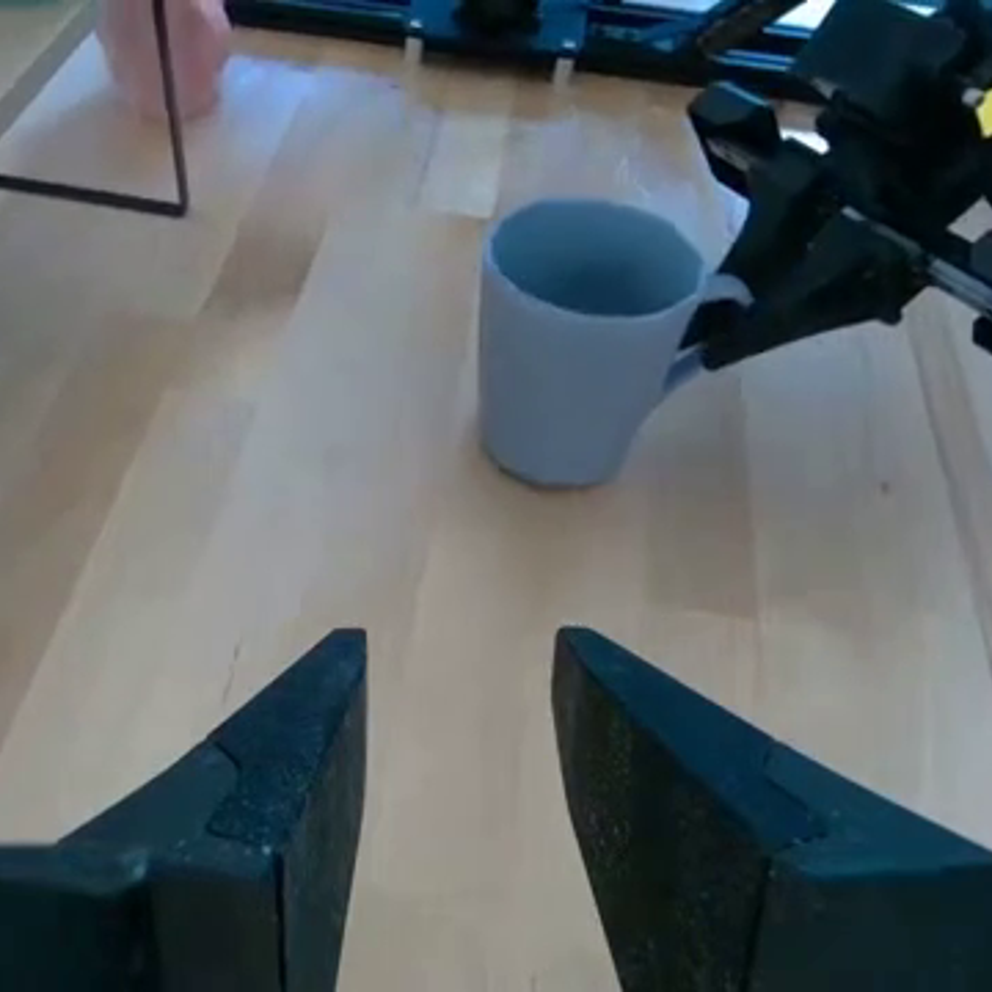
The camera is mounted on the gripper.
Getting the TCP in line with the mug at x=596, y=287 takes 8.8 cm to the right and 1.1 cm up.
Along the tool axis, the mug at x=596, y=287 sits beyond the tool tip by 31.3 cm.
